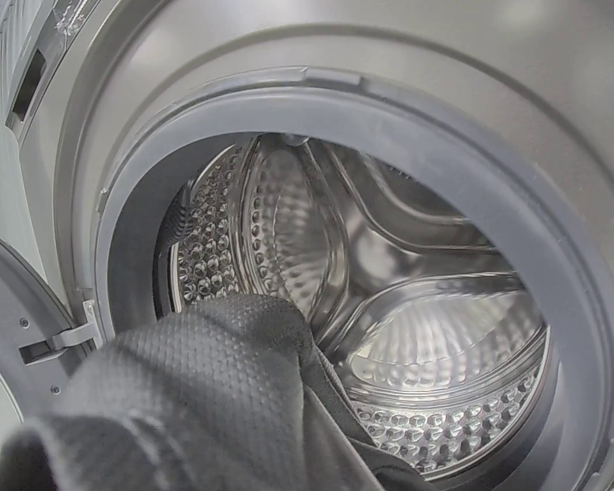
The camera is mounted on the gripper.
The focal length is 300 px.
Q: In terms of distance to the camera, which is greater: the surface at 133,262 or the drum at 405,301?
A: the drum at 405,301
Q: Compute the depth of the surface at 397,194 in camera coordinates. I need it in cm.
A: 37.4 centimeters
Q: Is the surface at 325,28 at less than 20 centimeters from the camera?
A: yes
Q: Guess how far the surface at 311,63 is from the lens. I need it in cm.
A: 9.6 centimeters
